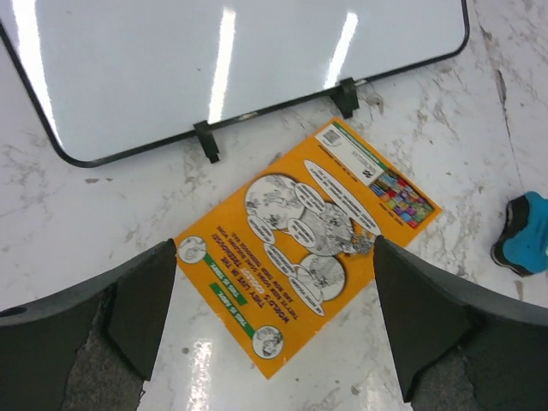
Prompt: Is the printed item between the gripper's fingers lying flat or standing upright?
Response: It is lying flat on the surface.

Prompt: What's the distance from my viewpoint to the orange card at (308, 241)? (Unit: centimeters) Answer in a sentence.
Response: The orange card at (308, 241) has a depth from the camera of 27.4 centimetres.

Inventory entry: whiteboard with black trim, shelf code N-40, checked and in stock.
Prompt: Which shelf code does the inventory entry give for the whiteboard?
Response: The shelf code given is N-40.

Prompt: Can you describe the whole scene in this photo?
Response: An orange printed sheet or booklet with pictures and text lies on a pale, marble-patterned surface between two dark gripper fingers. Above it is a glossy white board with a black edge and two small black tabs, and a blue and black object sits at the right edge.

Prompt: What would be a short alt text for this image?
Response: Robot gripper above an orange printed sheet on marble

